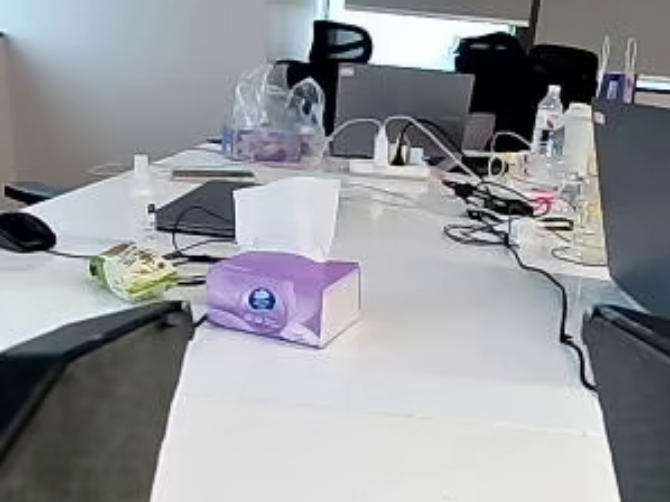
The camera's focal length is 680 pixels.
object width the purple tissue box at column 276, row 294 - 76mm
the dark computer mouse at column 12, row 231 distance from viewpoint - 792mm
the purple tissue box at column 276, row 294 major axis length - 143mm
